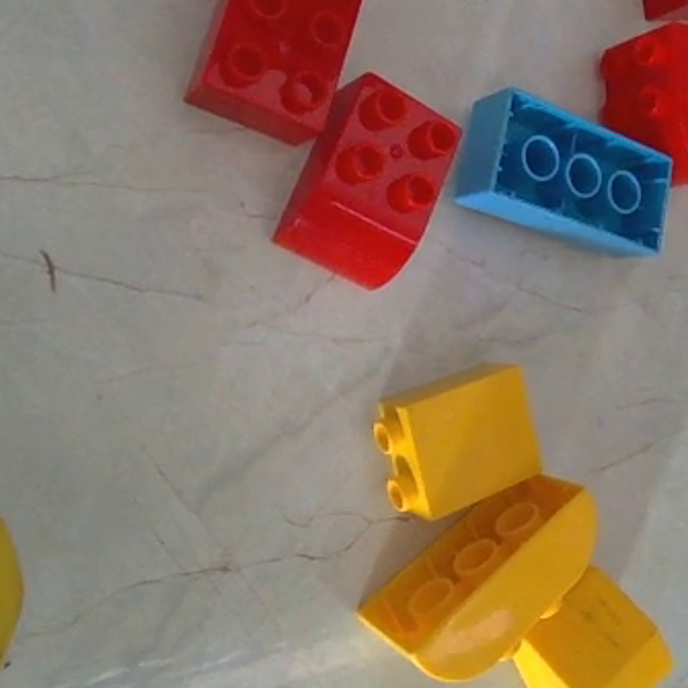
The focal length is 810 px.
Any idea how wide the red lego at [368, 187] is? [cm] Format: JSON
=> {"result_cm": 3.4}
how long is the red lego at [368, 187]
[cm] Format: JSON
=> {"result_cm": 4.9}
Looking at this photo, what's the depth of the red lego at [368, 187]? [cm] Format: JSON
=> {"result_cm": 20.6}
